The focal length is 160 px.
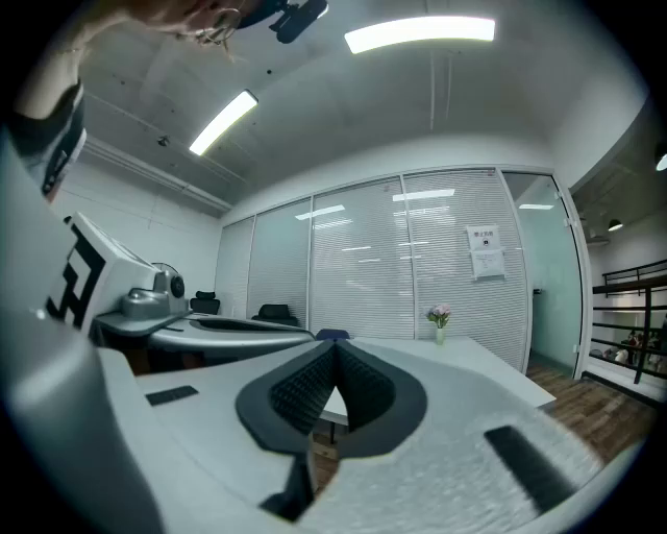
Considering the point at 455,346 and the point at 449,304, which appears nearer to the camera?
the point at 455,346

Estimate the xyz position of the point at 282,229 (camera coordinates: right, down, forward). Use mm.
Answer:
(-752, -446, 2084)

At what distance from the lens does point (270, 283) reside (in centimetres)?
200.4

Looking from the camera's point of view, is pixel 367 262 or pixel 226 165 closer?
pixel 367 262

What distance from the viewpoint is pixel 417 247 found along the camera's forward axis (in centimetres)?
136.7

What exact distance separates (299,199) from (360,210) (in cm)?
90.5

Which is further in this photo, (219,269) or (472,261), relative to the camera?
(219,269)

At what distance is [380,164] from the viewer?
5.451 ft

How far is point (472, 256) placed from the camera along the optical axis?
113.3 centimetres

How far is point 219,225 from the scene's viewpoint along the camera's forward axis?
9.656 ft

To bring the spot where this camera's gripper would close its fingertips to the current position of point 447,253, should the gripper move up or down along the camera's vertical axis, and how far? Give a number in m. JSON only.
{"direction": "up", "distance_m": 0.127}

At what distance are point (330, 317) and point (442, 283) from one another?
1122 mm

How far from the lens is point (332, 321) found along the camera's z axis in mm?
1566

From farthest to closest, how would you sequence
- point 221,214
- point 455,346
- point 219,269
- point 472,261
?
point 221,214, point 219,269, point 472,261, point 455,346

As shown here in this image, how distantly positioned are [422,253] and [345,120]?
7.712 feet

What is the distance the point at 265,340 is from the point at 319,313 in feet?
5.400

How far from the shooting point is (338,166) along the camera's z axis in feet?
6.252

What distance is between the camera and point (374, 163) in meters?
1.698

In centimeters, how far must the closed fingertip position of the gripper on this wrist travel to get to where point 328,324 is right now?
159.4

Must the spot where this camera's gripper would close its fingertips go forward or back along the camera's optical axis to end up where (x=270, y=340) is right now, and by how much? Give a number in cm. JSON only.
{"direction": "back", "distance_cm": 1.9}

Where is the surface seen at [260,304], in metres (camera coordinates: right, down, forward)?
(-1.077, 0.583, 2.023)

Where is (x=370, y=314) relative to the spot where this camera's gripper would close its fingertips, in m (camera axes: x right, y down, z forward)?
(0.322, 0.443, 1.325)

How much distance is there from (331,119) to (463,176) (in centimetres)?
209.6

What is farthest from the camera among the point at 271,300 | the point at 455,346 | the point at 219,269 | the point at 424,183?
the point at 219,269

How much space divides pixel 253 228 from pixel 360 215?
1762mm

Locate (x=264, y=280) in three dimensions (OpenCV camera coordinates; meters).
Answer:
(-1.015, 0.247, 2.059)

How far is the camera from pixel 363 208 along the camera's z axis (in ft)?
5.448
